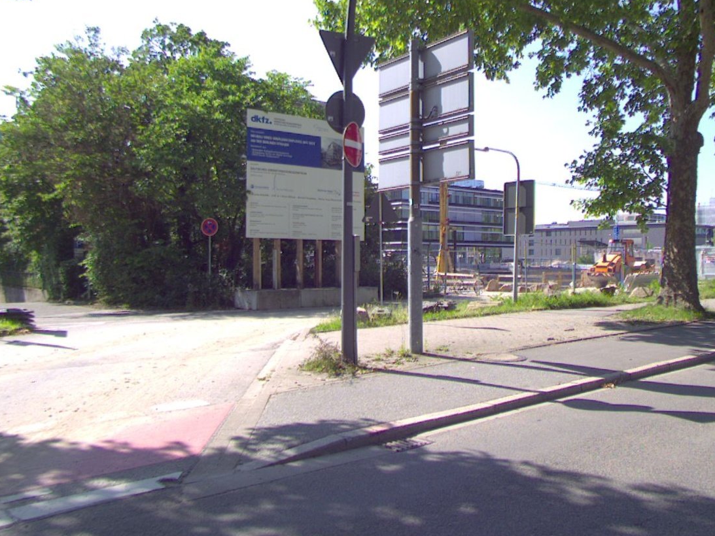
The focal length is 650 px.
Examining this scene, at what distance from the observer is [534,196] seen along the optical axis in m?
18.2

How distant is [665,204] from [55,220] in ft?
89.2

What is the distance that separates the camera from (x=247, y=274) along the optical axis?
23.4 metres

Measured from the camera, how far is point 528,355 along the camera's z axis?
31.9 ft

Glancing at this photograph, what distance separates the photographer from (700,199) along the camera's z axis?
16417 millimetres

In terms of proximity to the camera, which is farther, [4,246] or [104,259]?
[4,246]

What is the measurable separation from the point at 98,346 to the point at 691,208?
1402 centimetres

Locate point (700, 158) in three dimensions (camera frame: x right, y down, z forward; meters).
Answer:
(8.66, -2.67, 16.34)

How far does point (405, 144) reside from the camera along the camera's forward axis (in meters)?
10.3

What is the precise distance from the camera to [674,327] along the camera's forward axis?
13.7m

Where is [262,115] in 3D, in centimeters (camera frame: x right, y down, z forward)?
(-328, -508, 2230)

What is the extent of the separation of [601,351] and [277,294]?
1342 cm

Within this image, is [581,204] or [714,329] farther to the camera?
[581,204]

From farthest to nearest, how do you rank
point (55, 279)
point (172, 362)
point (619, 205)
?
point (55, 279), point (619, 205), point (172, 362)

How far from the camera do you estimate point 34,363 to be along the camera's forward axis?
348 inches

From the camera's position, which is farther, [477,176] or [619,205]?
[619,205]

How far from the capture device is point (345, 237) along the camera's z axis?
79.9 feet

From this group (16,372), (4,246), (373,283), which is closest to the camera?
(16,372)

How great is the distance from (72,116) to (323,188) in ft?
29.1

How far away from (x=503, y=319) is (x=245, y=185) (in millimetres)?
11090

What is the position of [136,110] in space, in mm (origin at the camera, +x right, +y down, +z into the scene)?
(-7639, -5242, 22329)

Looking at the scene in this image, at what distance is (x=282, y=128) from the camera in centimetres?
2270

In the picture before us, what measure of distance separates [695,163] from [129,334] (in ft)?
45.6
